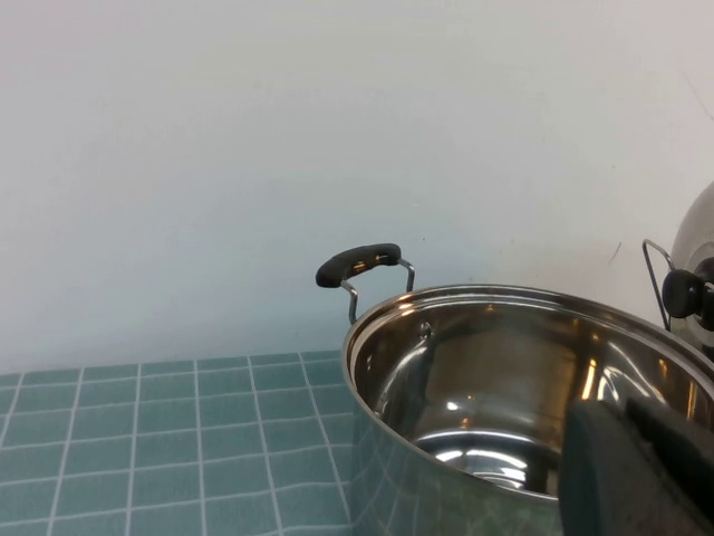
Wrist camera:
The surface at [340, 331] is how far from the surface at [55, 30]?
368 millimetres
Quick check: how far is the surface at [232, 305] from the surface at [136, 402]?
126 millimetres
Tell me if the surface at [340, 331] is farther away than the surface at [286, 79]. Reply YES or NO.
YES
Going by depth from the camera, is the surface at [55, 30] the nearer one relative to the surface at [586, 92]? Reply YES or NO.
YES
